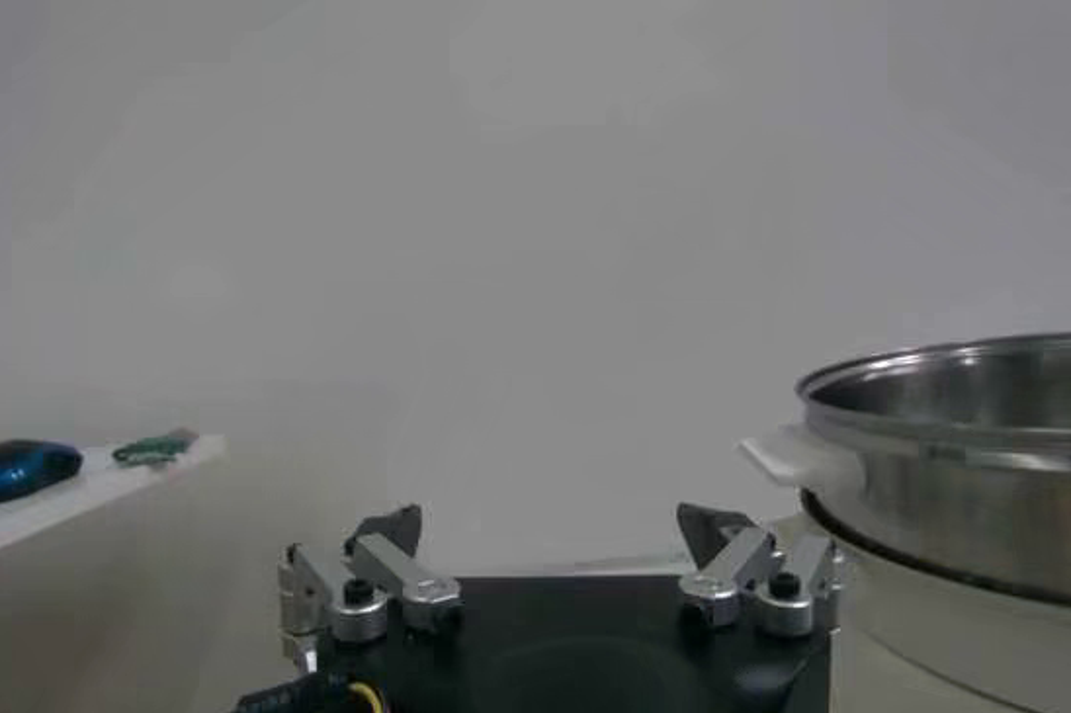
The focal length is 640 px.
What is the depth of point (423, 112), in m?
0.632
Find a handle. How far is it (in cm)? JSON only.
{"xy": [806, 463], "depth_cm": 34.1}
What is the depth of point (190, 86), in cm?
63.2
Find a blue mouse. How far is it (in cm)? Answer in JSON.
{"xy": [10, 467], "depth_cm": 47.3}
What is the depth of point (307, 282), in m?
0.658
